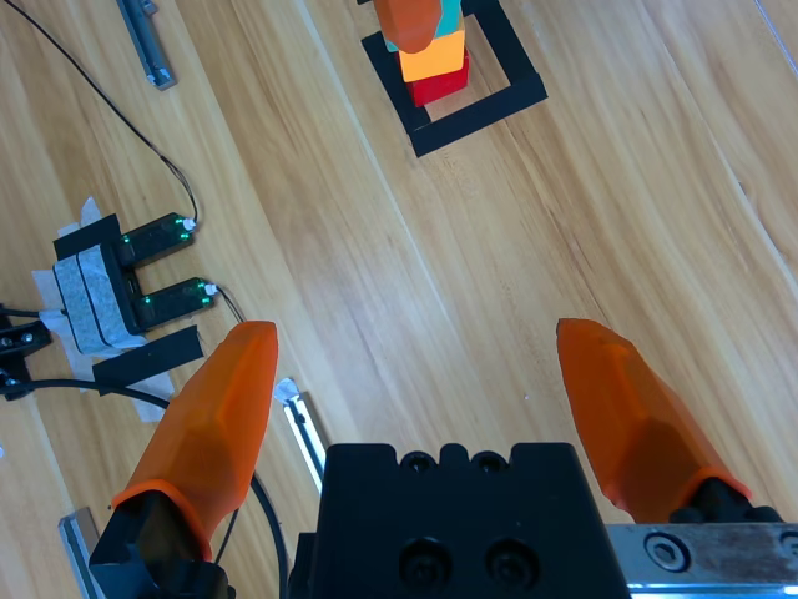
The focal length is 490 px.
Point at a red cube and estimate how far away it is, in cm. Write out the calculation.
Position in the image: (439, 81)
Edges: (413, 100), (469, 65)
Size in the image = √((469 - 413)² + (100 - 65)²) = 66 px
Real size ≈ 4.4 cm
Distance = focal length · real size / size in the image = 490 · 4.4 / 66 = 32.7 cm
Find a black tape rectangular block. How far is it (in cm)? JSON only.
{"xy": [480, 112], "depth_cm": 35.0}
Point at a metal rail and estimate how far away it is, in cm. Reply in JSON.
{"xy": [144, 43], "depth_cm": 36.6}
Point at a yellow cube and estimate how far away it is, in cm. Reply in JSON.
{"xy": [435, 56], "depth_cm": 29.4}
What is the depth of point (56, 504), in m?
0.367
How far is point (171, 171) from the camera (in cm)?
37.2
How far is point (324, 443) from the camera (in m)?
0.348
